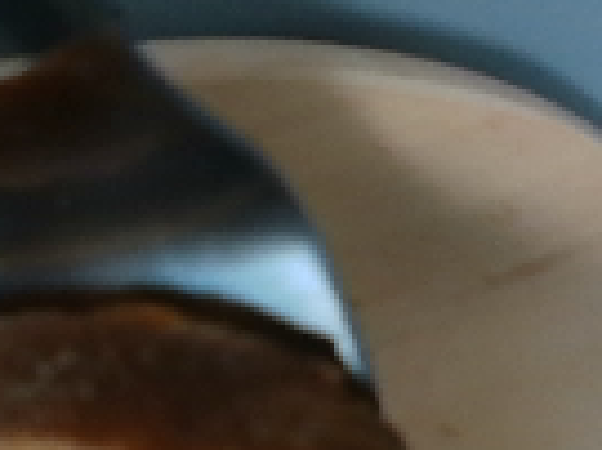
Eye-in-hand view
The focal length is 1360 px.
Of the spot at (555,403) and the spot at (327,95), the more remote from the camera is the spot at (555,403).
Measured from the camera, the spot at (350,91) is 5 in away.
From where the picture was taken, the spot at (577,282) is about 5 in away.
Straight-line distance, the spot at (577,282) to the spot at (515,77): 1 in.
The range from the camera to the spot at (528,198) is 5 in.
